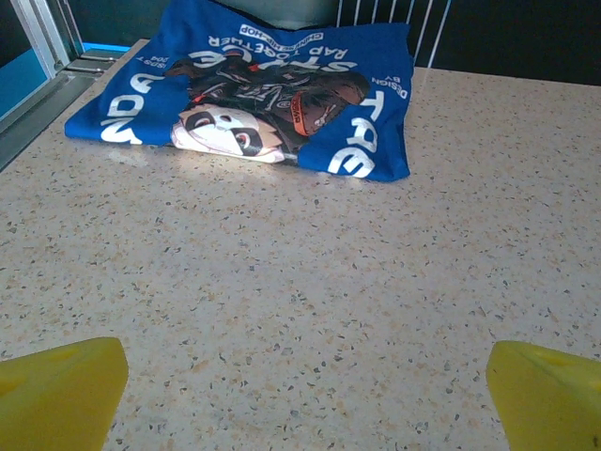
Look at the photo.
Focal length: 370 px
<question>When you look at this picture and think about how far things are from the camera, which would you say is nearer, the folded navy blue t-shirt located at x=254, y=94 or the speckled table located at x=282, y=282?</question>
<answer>The speckled table</answer>
